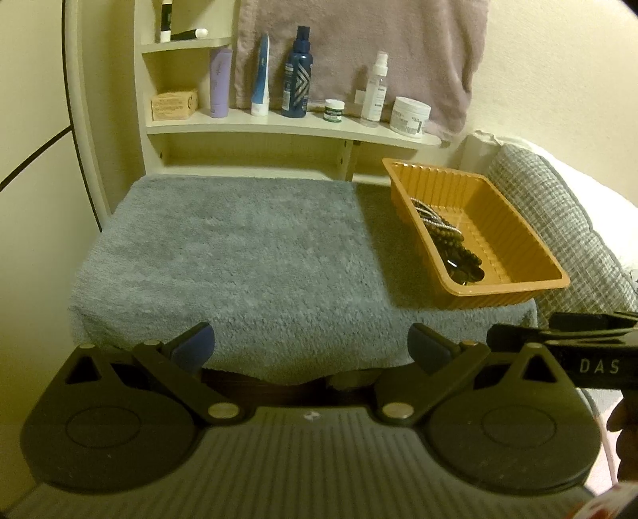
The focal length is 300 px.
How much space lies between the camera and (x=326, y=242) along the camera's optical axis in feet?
1.201

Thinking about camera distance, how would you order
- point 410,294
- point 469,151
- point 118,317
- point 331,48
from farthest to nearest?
1. point 469,151
2. point 331,48
3. point 410,294
4. point 118,317

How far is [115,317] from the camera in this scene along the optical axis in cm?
25.6

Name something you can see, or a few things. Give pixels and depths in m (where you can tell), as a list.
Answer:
- grey towel-covered table [247, 247]: 0.341 m
- orange plastic tray [514, 235]: 0.371 m
- silver chain [428, 215]

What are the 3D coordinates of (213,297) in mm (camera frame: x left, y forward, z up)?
(98, 282, -44)

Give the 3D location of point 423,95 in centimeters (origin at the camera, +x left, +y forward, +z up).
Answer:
(-20.0, 45.2, 28.1)

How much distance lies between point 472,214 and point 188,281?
1.490 feet

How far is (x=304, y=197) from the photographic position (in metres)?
0.434

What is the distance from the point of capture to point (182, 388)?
0.063 meters

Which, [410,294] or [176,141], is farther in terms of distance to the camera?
[176,141]

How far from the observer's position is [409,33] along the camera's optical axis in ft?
1.218

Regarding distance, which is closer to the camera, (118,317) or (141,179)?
(118,317)

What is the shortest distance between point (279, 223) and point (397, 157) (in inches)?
11.77

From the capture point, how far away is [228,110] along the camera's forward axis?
1.441 ft

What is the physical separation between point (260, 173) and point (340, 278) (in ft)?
0.845

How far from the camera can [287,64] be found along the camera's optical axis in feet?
1.252

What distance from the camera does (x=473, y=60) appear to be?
1.283 ft

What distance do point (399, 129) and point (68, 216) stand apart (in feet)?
1.991
